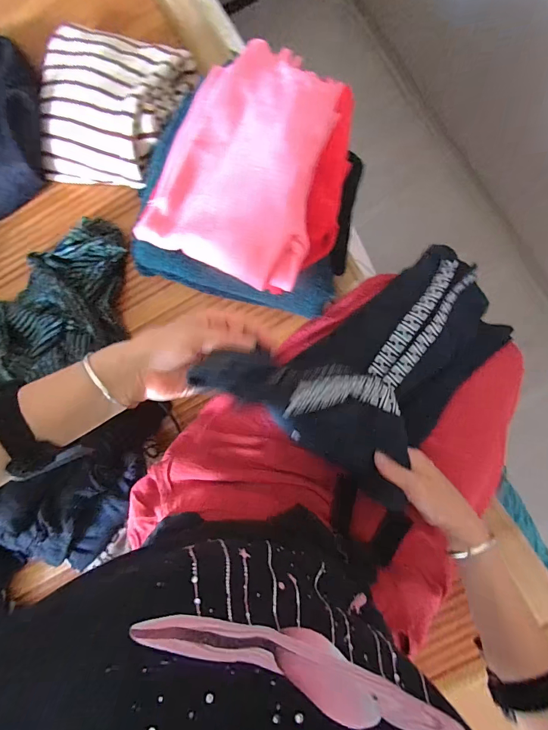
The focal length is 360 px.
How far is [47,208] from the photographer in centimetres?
60.5

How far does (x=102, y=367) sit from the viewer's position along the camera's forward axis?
303 millimetres

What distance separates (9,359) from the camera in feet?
1.689

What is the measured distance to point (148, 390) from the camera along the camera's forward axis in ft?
1.039

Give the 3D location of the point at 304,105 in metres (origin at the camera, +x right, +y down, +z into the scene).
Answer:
(0.034, -0.284, 0.396)

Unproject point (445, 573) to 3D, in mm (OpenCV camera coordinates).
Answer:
(209, 255, 442)

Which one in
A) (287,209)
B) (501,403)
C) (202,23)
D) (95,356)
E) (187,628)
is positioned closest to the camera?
(187,628)

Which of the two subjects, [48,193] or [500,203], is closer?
[48,193]

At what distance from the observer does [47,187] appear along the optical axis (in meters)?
0.594

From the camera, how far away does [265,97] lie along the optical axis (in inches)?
16.91

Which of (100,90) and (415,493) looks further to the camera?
(100,90)

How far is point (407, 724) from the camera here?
20.2 cm

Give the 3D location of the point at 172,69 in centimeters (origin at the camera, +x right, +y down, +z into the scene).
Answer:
(-15.2, -44.1, 54.1)

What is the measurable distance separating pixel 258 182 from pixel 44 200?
42.5 centimetres

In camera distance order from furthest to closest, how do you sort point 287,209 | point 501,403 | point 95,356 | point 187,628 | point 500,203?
point 500,203 → point 501,403 → point 287,209 → point 95,356 → point 187,628

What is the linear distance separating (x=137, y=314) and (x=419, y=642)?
59.2 cm

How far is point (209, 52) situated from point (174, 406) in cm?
57.3

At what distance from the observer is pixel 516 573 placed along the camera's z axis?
49.9 centimetres

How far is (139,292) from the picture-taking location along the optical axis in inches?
23.12

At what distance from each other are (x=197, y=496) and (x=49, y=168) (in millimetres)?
564

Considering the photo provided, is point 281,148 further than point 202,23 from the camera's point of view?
No

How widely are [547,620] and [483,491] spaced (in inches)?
7.43

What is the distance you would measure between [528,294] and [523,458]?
0.525 metres
